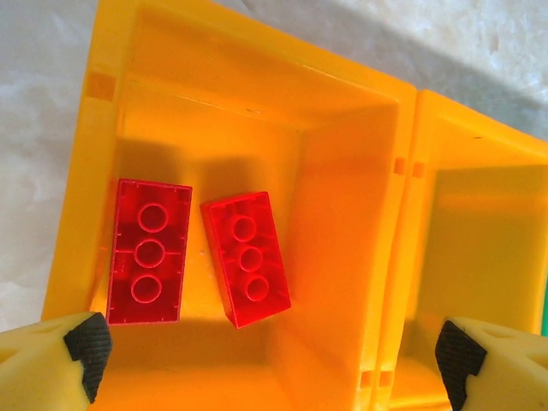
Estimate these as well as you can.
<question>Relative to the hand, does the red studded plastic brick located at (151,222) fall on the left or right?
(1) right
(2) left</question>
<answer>2</answer>
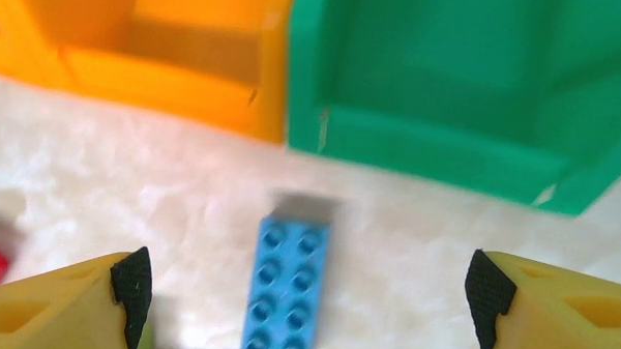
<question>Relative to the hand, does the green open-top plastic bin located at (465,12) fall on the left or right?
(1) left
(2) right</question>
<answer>2</answer>
